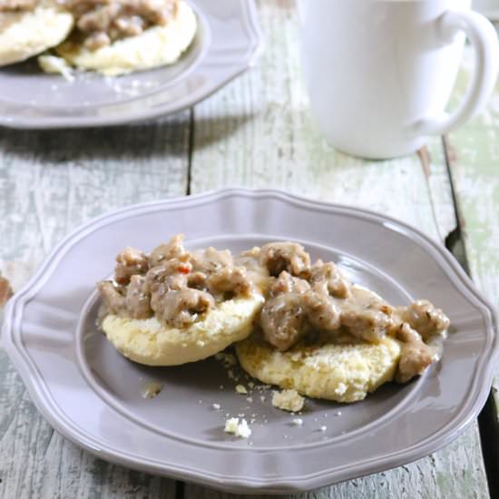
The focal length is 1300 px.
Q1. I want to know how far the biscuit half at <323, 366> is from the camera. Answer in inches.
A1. It's about 22.6 inches away.

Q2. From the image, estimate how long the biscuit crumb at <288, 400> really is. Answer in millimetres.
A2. Around 14 millimetres long.

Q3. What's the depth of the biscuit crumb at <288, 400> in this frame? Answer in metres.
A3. Roughly 0.575 metres from the viewpoint.

